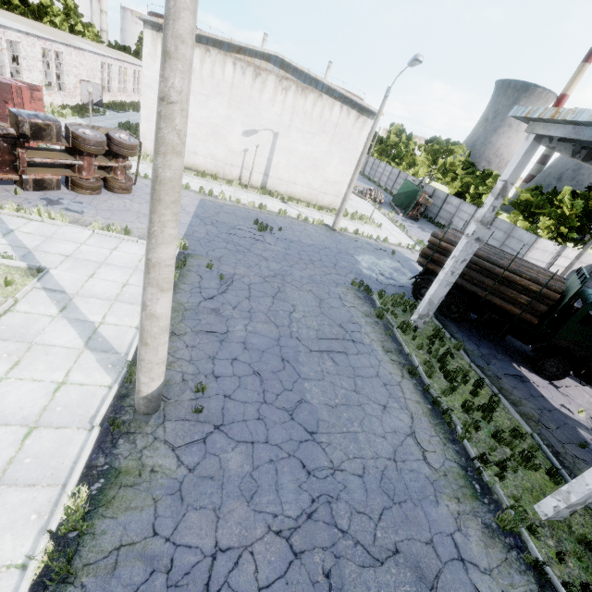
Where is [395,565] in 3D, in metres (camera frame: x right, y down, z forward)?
(1.76, 4.76, 5.23)

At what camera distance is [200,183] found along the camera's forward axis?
21.1 metres

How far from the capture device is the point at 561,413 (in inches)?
433

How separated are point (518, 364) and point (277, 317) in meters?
11.0

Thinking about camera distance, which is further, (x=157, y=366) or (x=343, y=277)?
(x=343, y=277)

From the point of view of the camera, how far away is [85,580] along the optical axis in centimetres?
405

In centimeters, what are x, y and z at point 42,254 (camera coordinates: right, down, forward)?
(-806, -131, 940)

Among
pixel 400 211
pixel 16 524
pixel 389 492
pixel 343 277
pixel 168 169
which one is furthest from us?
pixel 400 211

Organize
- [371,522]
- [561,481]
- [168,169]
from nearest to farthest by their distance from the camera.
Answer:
1. [168,169]
2. [371,522]
3. [561,481]

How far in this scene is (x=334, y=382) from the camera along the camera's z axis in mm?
8680

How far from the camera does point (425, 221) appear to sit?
3747 centimetres

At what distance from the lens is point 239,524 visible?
5.12 metres

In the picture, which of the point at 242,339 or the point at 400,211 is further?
the point at 400,211

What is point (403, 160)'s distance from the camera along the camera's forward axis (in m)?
54.1

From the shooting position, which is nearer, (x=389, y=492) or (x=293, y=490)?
(x=293, y=490)

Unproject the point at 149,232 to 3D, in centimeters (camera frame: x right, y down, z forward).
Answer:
(-207, -90, 418)

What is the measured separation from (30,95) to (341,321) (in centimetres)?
2069

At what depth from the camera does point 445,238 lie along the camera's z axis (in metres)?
13.9

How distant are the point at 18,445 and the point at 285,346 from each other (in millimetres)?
6228

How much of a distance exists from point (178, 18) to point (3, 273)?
8.97 m

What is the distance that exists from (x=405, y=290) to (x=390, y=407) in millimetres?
9058

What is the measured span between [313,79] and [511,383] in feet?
72.9

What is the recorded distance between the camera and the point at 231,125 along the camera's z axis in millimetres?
21844
